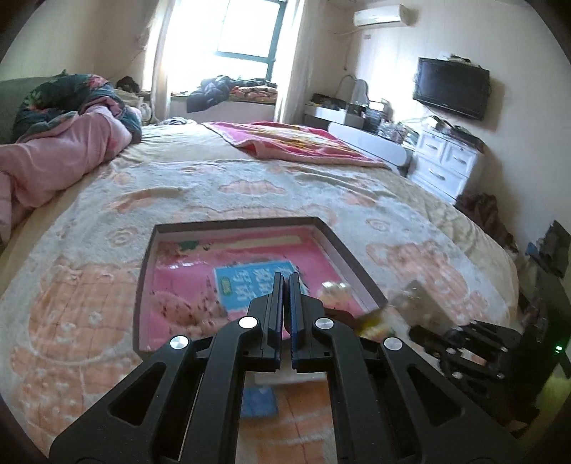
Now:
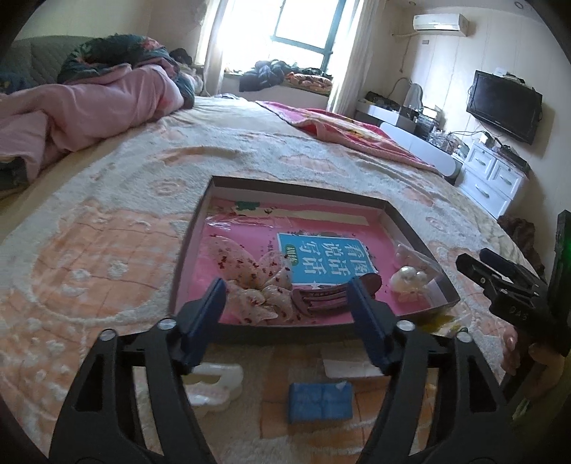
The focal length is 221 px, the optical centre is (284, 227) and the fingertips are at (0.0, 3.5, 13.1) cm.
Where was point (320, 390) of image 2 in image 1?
[248, 394]
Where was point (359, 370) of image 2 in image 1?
[283, 376]
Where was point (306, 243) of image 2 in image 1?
[239, 273]
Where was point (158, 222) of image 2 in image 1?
[119, 272]
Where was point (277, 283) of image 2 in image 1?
[211, 316]
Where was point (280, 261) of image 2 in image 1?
[213, 296]
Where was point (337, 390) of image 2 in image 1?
[260, 393]
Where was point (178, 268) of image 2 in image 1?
[136, 314]
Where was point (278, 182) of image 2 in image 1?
[213, 220]
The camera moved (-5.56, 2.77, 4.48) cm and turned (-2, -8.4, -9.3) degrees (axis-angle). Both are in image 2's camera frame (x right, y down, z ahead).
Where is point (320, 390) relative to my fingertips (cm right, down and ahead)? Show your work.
Match in image 1: (248, 394)
Lens distortion: too large to triangulate
Depth ≈ 11.4 cm
Right of the camera ≈ 2.3 cm
Down from the camera ≈ 10.7 cm
Offset = (right, down, depth) - fingertips = (2.3, 10.7, 11.4) - (0.0, 3.5, 13.1) = (2.3, 7.2, -1.7) cm
Between the fingers? no
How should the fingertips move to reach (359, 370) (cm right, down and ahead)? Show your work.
Match in image 1: (283, 376)
Lens distortion: too large to triangulate
Depth ≈ 13.5 cm
Right of the camera ≈ 5.7 cm
Down from the camera ≈ 10.9 cm
Offset = (right, down, depth) - fingertips = (5.7, 10.9, 13.5) - (0.0, 3.5, 13.1) = (5.7, 7.4, 0.4) cm
Between the fingers? no
